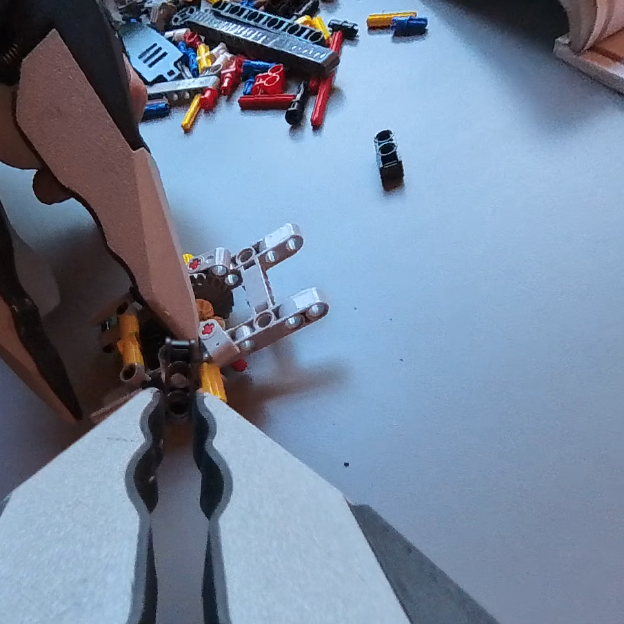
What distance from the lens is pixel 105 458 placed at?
97 millimetres

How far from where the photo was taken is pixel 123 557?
7.3cm

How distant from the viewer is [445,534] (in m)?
0.150

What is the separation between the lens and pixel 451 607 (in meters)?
0.076

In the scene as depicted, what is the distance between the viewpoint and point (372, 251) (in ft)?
0.735

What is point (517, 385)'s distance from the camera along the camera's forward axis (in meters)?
0.175

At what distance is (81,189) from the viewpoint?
171 mm

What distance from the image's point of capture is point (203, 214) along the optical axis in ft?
0.872

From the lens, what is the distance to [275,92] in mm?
302
